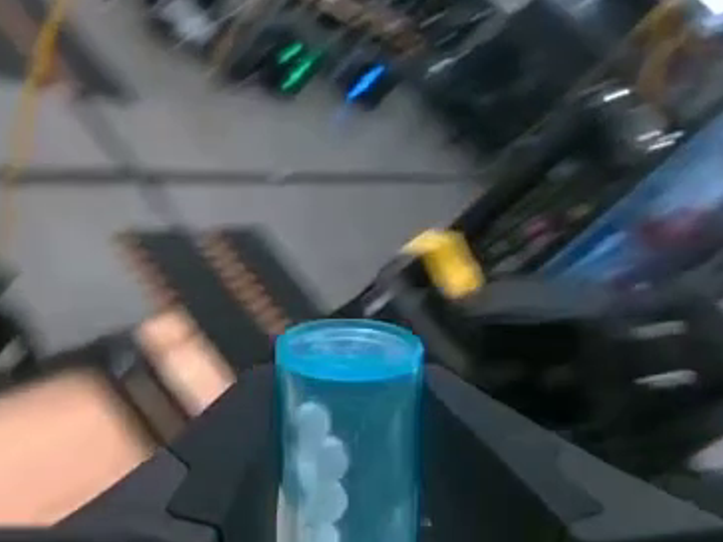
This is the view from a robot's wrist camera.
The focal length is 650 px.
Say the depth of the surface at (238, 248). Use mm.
2895
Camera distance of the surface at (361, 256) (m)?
3.889
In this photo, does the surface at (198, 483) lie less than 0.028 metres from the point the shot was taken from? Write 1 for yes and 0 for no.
0
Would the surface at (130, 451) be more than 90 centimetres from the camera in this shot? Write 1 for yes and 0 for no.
0
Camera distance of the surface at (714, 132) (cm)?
85.6
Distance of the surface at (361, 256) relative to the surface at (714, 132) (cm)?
306.8
